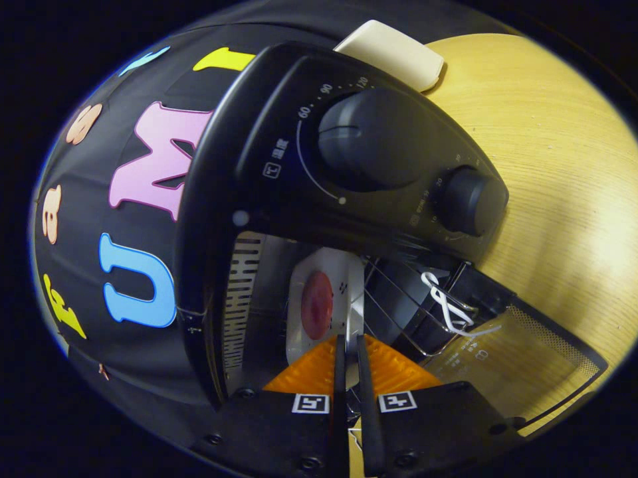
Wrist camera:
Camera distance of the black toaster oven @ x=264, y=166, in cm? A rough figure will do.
6 cm
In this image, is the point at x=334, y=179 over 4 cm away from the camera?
Yes
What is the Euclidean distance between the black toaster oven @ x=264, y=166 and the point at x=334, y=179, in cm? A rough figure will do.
2 cm
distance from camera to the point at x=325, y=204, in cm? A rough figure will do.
7 cm
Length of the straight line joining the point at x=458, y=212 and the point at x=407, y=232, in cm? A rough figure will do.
3 cm
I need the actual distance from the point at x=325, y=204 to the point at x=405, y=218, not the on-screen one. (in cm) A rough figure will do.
4 cm
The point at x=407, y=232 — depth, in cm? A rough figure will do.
9 cm
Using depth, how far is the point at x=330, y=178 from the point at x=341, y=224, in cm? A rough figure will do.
2 cm
